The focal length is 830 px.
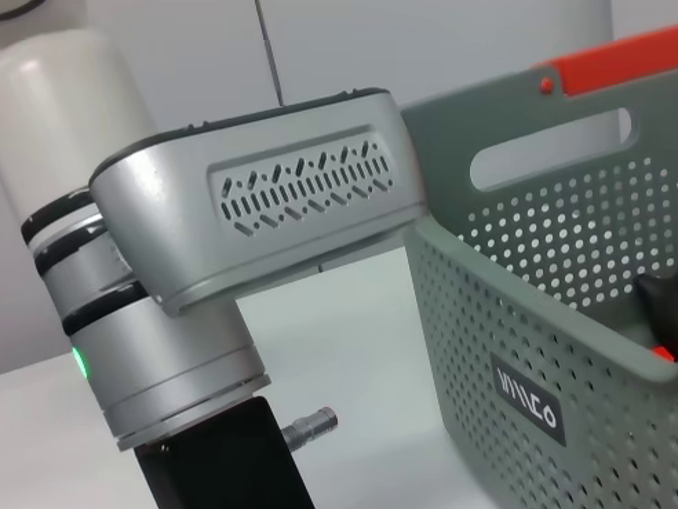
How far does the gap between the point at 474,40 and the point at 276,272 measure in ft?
1.990

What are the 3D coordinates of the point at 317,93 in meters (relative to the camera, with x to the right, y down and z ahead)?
(-0.020, -0.150, 0.788)

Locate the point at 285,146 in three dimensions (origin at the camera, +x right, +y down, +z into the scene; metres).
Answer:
(-0.016, -0.033, 0.260)

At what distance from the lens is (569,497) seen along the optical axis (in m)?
0.327

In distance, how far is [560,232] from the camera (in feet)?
1.720

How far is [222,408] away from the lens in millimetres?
274

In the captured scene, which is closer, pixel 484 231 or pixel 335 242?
pixel 335 242

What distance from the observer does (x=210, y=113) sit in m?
0.768

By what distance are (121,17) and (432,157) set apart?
0.363 metres

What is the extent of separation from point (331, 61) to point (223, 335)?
21.13 inches

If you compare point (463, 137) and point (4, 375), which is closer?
point (463, 137)

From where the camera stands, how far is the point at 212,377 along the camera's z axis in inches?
10.75

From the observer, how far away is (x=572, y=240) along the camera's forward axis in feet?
1.733

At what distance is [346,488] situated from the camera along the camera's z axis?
1.541 feet

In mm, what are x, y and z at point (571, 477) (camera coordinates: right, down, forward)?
(90, 87, 321)

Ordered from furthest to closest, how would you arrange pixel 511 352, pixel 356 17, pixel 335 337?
pixel 356 17 → pixel 335 337 → pixel 511 352

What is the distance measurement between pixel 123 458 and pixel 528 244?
298 millimetres

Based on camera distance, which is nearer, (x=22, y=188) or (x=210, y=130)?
(x=210, y=130)

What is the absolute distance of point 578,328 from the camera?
0.270 metres

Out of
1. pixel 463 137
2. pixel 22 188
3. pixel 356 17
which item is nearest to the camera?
pixel 22 188

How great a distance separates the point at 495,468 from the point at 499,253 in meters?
0.156

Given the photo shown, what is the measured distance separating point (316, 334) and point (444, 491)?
0.233 meters

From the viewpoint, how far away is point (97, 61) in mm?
302
